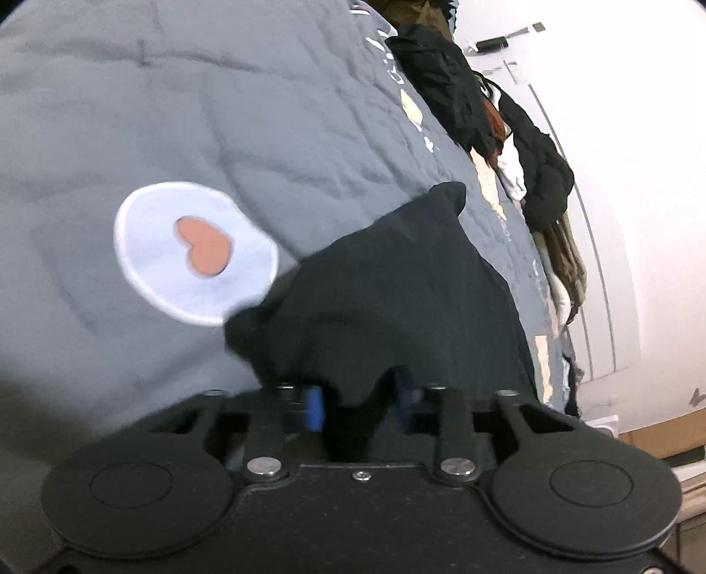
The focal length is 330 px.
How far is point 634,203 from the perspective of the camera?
4.052 feet

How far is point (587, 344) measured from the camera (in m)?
1.56

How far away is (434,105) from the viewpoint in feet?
1.58

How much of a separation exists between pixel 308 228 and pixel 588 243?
1.75 metres

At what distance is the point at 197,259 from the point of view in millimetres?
118

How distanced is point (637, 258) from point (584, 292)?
411 millimetres

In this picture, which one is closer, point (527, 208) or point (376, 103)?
point (376, 103)

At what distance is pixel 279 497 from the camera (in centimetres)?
5.1

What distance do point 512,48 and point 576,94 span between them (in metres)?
0.43

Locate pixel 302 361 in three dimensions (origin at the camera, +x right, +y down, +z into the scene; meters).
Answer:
(-0.023, 0.028, 0.126)

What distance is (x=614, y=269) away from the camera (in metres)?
1.38

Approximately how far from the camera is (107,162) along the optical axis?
0.09m

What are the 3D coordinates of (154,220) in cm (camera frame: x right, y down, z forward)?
(-7.9, -2.7, 10.6)

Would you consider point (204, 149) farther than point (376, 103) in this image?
No

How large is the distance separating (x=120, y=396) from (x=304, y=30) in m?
0.32

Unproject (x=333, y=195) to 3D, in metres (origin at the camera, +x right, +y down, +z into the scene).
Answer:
(-0.018, -0.060, 0.202)

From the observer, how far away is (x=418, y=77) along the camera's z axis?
433mm

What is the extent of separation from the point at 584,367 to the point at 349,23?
2028 mm

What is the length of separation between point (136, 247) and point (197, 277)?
0.03 meters

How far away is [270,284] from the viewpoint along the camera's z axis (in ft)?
0.47

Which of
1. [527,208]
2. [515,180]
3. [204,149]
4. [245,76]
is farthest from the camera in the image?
[527,208]

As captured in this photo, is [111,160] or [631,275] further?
[631,275]

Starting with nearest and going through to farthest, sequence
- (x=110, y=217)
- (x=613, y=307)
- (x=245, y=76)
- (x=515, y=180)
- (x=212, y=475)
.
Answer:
(x=212, y=475) < (x=110, y=217) < (x=245, y=76) < (x=515, y=180) < (x=613, y=307)
